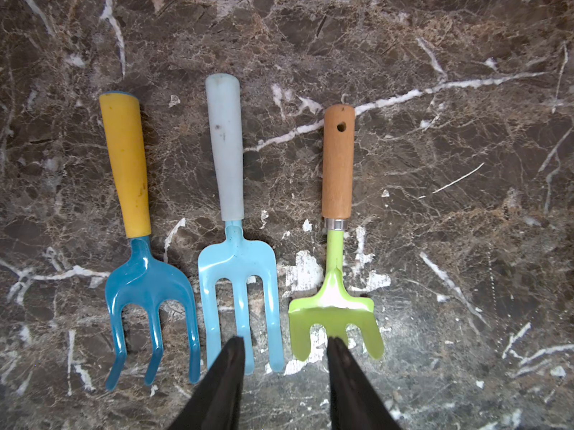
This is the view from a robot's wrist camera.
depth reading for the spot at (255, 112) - 0.199 m
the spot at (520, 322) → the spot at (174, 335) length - 0.304 m
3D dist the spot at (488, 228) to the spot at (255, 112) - 0.219 m
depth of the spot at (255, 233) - 0.204 m
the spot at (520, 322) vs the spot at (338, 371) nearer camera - The spot at (338, 371)
